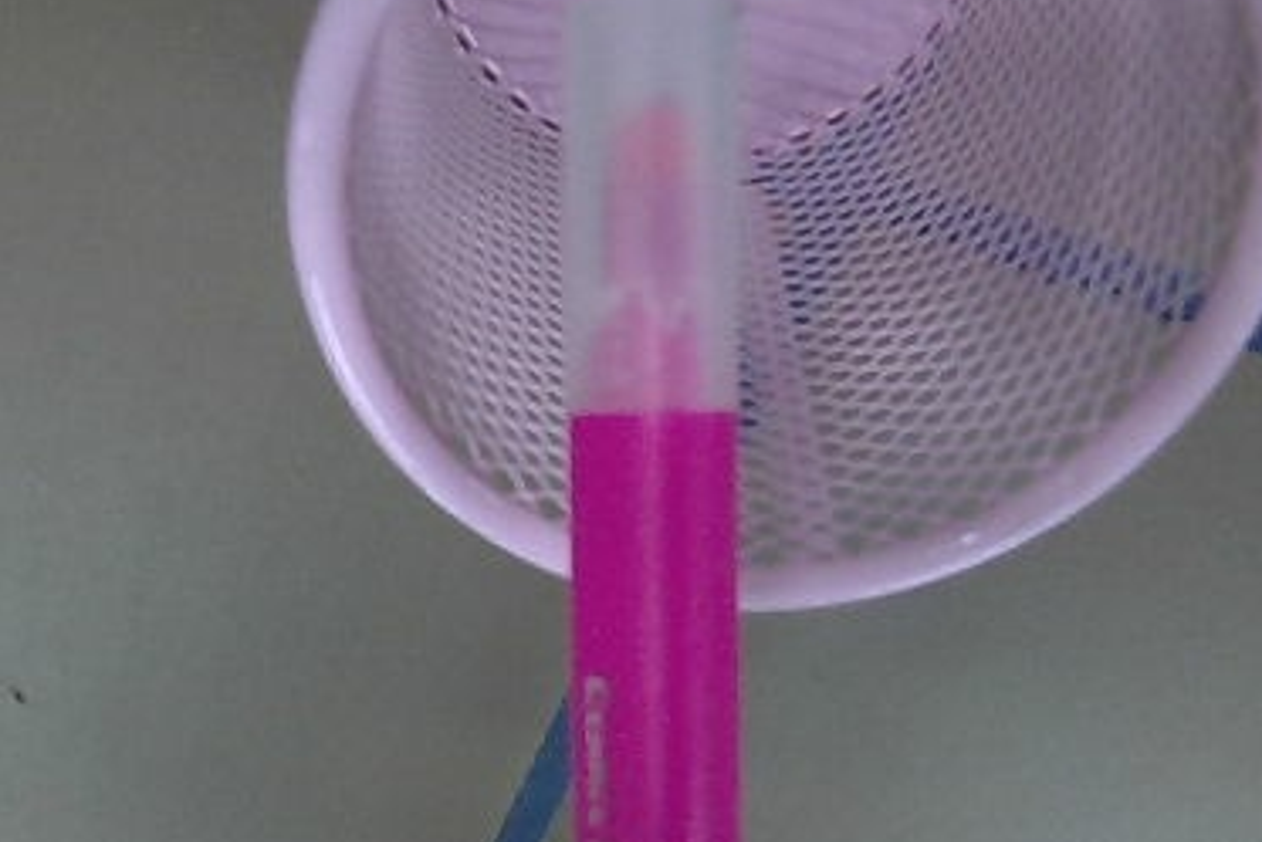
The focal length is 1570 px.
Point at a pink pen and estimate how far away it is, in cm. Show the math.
Pixel: (651, 72)
Endpoints: (573, 695), (735, 694)
Size in the image = sqrt((735 - 573)**2 + (695 - 694)**2) = 162 px
True size ~ 1.5 cm
Distance from the camera = focal length * true size / size in the image = 1570 * 1.5 / 162 = 14.5 cm
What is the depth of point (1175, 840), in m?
0.340
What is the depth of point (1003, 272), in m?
0.178
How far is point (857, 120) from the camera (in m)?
0.220
